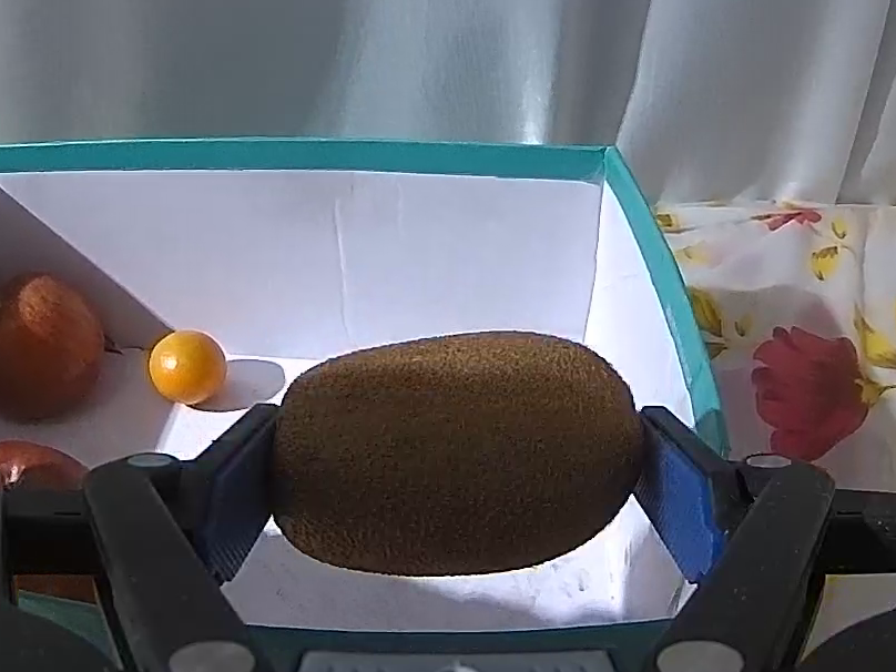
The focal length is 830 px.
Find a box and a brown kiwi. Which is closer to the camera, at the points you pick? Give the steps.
Box: at (482, 252), depth ≈ 33.3 cm
Brown kiwi: at (457, 452), depth ≈ 11.7 cm
Comparison: 11.7 < 33.3
Closer to the camera: brown kiwi
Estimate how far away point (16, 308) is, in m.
0.309
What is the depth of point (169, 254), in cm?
34.2
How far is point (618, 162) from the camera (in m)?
0.297
